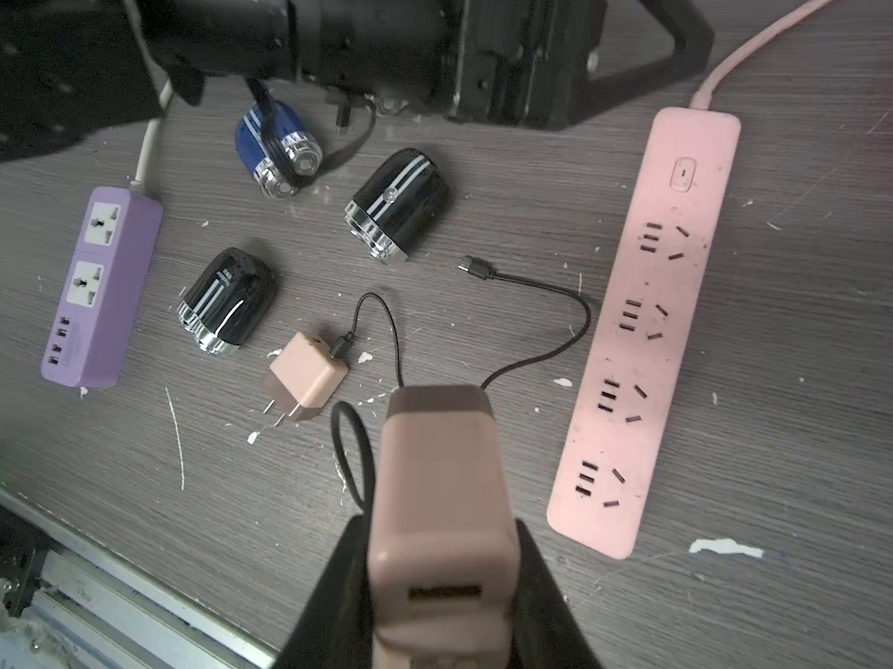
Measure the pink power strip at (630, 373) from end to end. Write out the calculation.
Physical size ≈ 22.9 cm
Edge pixels: (586, 544), (699, 110)
Size in the image = sqrt((699 - 586)^2 + (544 - 110)^2) = 448 px
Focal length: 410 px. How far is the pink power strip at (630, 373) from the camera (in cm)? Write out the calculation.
Distance = focal length * physical size / size in the image = 410 * 22.9 / 448 = 21.0 cm
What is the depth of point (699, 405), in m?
0.232
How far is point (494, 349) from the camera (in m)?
0.271
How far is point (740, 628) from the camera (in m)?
0.210
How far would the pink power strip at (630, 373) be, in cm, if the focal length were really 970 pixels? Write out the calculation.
Distance = focal length * physical size / size in the image = 970 * 22.9 / 448 = 49.6 cm
